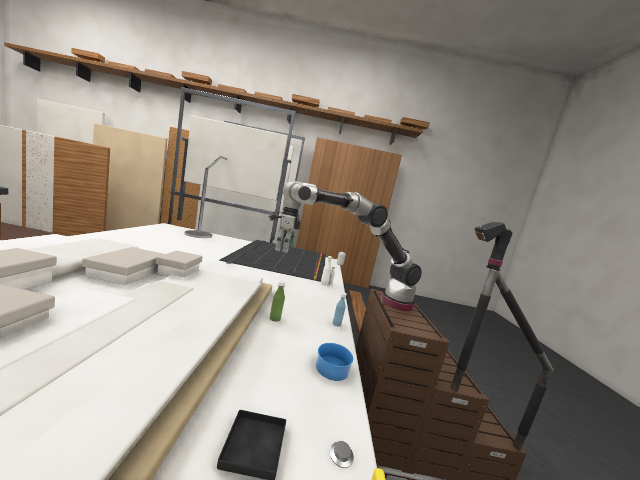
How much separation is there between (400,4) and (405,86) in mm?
1012

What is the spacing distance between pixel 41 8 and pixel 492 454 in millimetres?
7627

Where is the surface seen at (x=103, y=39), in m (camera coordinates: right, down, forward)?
(-3.534, -3.273, 3.923)

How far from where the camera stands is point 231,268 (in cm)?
159.4

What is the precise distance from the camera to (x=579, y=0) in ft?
8.57

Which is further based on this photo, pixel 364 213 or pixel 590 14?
pixel 590 14

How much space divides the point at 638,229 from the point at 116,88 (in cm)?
747.2

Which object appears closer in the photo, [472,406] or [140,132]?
[472,406]

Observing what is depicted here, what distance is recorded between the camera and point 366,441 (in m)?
0.60

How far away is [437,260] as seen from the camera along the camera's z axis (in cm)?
431.6

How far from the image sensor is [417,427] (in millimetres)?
1108

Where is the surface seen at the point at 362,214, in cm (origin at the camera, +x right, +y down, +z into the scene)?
(18.7, -11.2, 105.9)

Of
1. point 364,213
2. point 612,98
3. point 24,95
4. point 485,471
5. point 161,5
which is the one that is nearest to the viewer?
point 364,213

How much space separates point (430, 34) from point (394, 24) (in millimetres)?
553

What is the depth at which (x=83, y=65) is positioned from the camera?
384.2 centimetres

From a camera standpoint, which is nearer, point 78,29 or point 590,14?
point 590,14

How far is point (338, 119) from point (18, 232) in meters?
5.01

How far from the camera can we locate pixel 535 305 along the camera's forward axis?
365.6 cm

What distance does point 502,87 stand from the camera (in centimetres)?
383.6

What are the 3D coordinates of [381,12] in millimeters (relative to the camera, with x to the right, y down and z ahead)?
(847, -3135, 3311)

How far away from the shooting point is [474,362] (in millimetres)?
2552

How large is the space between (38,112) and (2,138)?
0.74 meters

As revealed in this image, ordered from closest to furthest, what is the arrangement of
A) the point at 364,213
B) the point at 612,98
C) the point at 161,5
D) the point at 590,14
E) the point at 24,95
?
1. the point at 364,213
2. the point at 590,14
3. the point at 612,98
4. the point at 161,5
5. the point at 24,95
